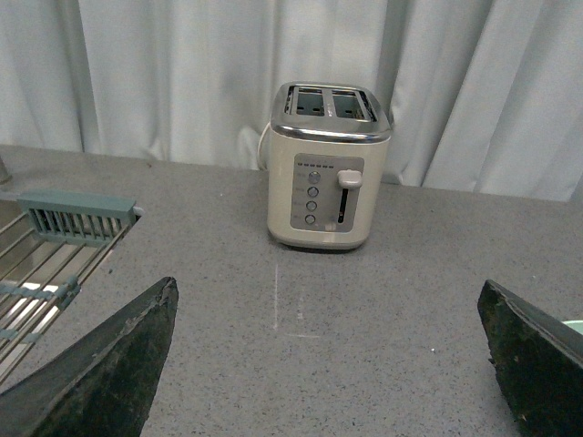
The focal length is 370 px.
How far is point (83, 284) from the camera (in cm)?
48.7
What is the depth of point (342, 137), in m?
0.42
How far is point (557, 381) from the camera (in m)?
0.07
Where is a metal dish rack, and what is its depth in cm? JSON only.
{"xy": [64, 232], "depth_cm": 62.8}
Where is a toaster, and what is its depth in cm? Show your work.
Pixel: (329, 127)
Opposite edges: (268, 162), (382, 169)
Size in pixels = sqrt((382 - 268)^2 + (169 - 162)^2) = 114 px
Actual size ≈ 14.2 cm
Distance = focal length * actual size / size in pixels = 370 * 14.2 / 114 = 46.1 cm
